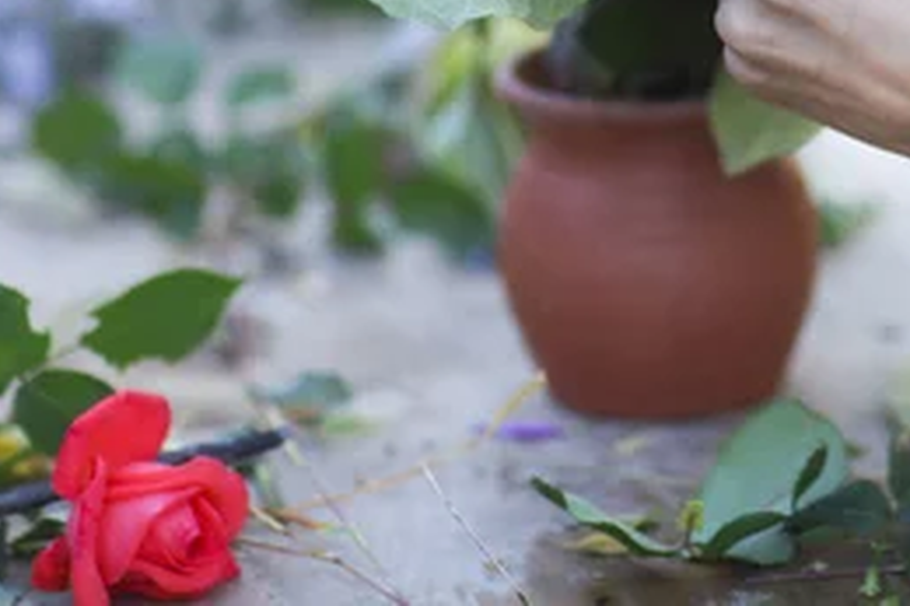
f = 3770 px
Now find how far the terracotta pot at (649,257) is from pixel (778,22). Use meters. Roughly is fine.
0.2 metres
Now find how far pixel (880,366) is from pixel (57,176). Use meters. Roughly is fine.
0.4 metres
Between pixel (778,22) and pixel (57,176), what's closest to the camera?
Pixel (778,22)
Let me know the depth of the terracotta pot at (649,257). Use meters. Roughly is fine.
1.3 metres
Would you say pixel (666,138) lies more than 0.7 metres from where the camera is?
Yep
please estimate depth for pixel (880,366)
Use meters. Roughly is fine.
1.4 metres
